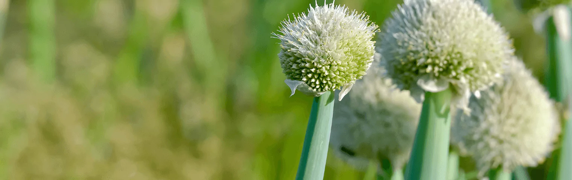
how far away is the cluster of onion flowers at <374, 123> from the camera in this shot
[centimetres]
27.1 centimetres
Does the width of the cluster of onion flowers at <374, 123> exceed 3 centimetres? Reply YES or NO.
YES
